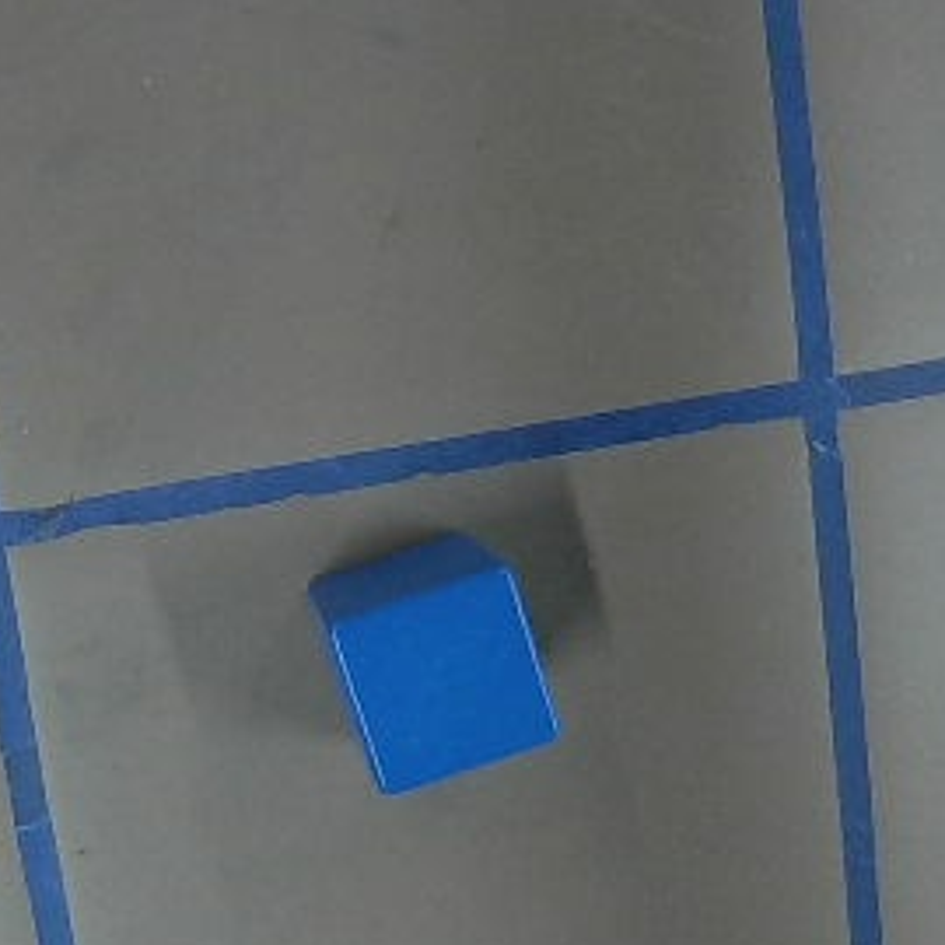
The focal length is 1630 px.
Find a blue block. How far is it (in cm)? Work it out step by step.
Pixel: (428, 624)
Edge pixels: (401, 554), (472, 767)
Apparent size = √((472 - 401)² + (767 - 554)²) = 225 px
Physical size ≈ 6.0 cm
Depth = focal length × physical size / apparent size = 1630 × 6.0 / 225 = 43.5 cm
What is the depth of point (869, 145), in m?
0.448
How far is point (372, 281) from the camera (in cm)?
44.2
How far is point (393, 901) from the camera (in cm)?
47.1
